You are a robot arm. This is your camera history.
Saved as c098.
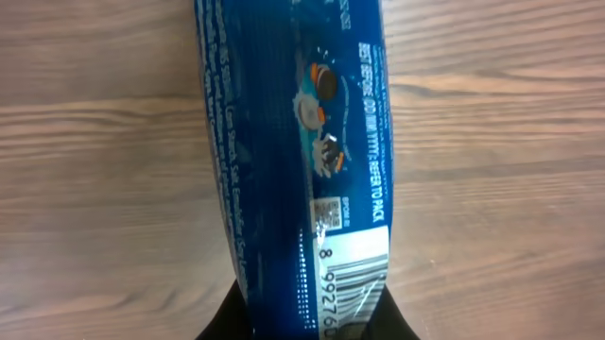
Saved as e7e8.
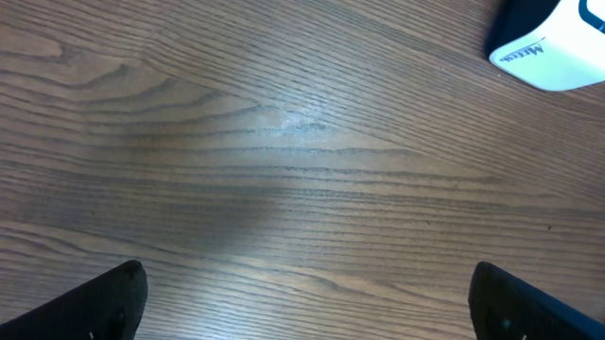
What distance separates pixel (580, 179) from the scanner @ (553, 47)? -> approx. 0.174 m
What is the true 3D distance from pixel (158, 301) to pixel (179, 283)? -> approx. 0.020 m
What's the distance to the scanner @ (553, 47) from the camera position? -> approx. 0.228 m
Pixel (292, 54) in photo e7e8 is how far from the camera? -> approx. 0.234 m
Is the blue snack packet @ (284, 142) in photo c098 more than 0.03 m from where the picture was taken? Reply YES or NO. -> YES
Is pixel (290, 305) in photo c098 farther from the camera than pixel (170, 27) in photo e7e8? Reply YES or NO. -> NO
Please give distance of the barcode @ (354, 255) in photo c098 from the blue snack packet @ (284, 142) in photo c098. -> approx. 0.028 m
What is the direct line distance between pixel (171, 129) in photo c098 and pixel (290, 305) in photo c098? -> approx. 0.186 m
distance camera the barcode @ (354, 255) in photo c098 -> approx. 0.063 m
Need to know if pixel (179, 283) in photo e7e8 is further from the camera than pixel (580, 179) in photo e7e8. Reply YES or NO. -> NO
